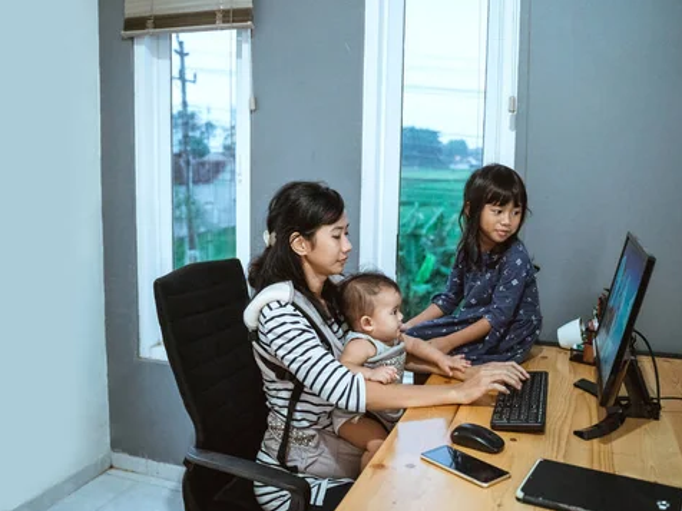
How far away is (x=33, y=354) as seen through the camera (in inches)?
100.0

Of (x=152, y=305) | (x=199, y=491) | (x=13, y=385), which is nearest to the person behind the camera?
(x=199, y=491)

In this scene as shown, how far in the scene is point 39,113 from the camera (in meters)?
2.51

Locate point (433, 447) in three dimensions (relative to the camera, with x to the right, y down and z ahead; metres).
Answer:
(0.19, 0.39, 1.35)

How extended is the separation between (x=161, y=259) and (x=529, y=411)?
1.95 m

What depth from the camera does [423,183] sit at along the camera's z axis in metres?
2.62

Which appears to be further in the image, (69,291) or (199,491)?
(69,291)

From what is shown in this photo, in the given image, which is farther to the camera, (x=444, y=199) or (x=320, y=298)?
(x=444, y=199)

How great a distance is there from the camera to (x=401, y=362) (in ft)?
6.02

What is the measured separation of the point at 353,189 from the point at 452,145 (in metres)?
0.42

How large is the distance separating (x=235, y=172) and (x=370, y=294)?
1.27m

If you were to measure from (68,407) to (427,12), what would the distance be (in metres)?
2.23

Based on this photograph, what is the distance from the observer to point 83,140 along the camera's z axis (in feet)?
9.03

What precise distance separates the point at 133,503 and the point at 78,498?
247 millimetres

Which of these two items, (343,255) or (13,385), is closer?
(343,255)

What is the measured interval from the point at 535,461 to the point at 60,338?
2094 millimetres

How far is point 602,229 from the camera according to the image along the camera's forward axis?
226 centimetres

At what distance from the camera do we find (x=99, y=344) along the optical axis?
9.59ft

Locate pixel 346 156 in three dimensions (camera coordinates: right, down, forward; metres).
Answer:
(0.02, -0.39, 2.54)

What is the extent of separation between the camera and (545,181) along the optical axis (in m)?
2.29

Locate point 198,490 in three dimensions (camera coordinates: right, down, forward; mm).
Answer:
(-338, 557, 1524)

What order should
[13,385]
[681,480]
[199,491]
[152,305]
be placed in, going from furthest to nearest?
[152,305], [13,385], [199,491], [681,480]

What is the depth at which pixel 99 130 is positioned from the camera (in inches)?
112
